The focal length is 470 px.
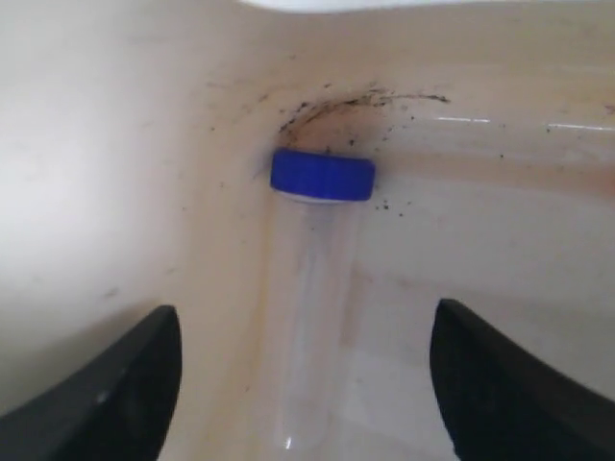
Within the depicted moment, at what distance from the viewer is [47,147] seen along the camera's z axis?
0.09 meters

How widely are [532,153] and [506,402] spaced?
91 millimetres

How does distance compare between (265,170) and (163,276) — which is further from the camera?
(265,170)

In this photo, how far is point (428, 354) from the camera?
6.69 inches

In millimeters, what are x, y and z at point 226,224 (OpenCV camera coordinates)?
(-25, 4, 150)

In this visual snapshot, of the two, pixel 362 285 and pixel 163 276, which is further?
pixel 362 285

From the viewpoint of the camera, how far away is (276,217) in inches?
6.94

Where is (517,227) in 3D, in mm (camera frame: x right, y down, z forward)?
(68, 5, 153)

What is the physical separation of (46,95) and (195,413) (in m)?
0.12

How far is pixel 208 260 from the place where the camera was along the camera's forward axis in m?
0.15

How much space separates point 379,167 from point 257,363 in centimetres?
9.1

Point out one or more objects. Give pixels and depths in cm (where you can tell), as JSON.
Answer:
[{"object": "clear tube", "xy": [312, 326]}, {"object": "blue cap", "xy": [322, 175], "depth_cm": 14.4}]

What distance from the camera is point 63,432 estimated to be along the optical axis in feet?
0.22

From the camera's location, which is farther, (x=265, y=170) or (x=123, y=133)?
(x=265, y=170)

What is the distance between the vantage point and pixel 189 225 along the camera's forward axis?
13.3cm

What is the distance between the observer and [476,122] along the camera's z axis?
0.15 m

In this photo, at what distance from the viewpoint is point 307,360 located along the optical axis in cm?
18.8

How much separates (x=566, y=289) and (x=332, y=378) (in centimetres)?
9.0
